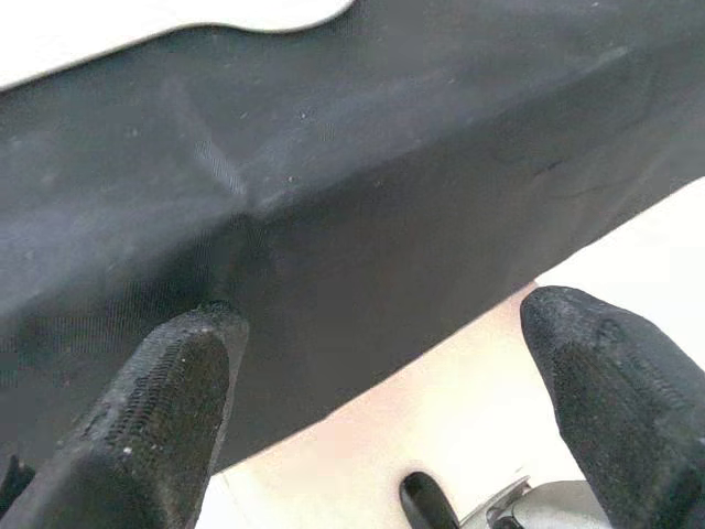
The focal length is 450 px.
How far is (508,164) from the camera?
0.154 metres

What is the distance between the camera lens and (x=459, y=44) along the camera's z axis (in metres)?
0.165

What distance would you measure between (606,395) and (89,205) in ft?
0.374

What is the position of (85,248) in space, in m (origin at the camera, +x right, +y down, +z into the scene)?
(-0.059, -0.003, 0.097)

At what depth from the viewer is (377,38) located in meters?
0.163

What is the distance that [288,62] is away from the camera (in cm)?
15.0

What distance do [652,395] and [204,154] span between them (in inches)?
4.45

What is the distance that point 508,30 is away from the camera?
0.173 m

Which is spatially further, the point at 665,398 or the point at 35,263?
the point at 35,263

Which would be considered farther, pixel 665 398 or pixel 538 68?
pixel 538 68

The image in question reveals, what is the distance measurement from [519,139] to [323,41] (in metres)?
0.077

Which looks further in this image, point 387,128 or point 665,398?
point 387,128

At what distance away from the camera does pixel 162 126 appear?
12.8 cm

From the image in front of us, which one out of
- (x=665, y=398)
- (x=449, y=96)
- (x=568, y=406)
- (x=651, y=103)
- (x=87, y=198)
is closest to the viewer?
(x=665, y=398)

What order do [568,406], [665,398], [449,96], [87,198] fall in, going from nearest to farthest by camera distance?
[665,398] < [568,406] < [87,198] < [449,96]

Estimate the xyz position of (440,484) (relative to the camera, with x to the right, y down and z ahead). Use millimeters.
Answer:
(134, 353, 715)

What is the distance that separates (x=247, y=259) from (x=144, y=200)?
0.091ft

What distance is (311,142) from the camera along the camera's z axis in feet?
0.409

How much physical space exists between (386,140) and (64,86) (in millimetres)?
100

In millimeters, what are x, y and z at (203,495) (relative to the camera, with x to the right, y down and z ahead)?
(-27, 40, 77)

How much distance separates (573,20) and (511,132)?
0.227 ft

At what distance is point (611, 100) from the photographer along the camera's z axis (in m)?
0.180

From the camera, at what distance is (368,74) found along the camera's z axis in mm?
151
